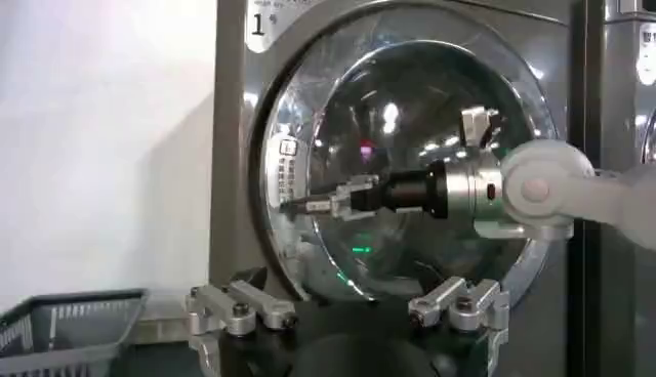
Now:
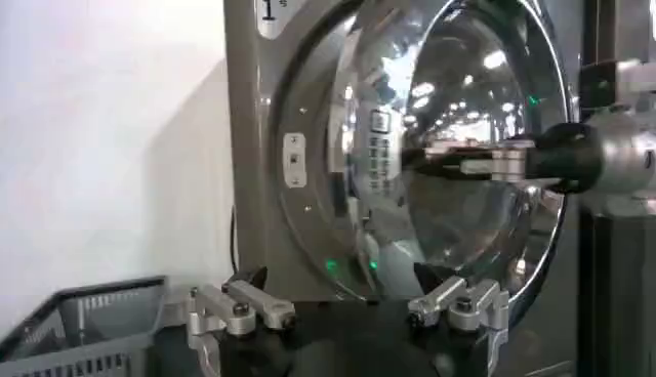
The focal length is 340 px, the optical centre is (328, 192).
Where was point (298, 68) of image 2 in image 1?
[284, 82]
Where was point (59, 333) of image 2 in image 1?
[27, 340]
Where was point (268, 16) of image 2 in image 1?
[257, 31]
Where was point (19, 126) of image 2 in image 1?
[21, 130]
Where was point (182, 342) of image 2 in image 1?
[157, 361]
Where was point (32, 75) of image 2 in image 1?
[41, 83]
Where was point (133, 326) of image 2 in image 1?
[106, 339]
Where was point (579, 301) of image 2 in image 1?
[568, 342]
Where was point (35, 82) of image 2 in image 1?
[43, 89]
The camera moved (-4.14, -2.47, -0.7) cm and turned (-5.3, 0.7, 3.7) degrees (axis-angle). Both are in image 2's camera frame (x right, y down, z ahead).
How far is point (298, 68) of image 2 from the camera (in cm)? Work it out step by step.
Same point in image 1: (284, 82)
Lens distortion: small
Without the rotation = (284, 82) rotated by (5.3, -0.7, -3.7) degrees = (270, 49)
Parallax in x = 270 − 298 = -28 px
Pixels from centre = 270 − 328 = -58 px
Depth = (focal length × move right − pixels from centre × move ahead) / parallax = (340 × (-4.14) − (-58) × (-0.7)) / (-28) = (-1407.6 − 40.6) / (-28) = -1448.2 / (-28) = 51.7 cm
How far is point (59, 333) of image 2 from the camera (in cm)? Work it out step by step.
Same point in image 1: (27, 340)
Lens distortion: small
Without the rotation = (27, 340) rotated by (5.3, -0.7, -3.7) degrees = (40, 324)
Parallax in x = 40 − 59 = -19 px
Pixels from centre = 40 − 328 = -288 px
Depth = (focal length × move right − pixels from centre × move ahead) / parallax = (340 × (-4.14) − (-288) × (-0.7)) / (-19) = (-1407.6 − 201.6) / (-19) = -1609.2 / (-19) = 84.7 cm
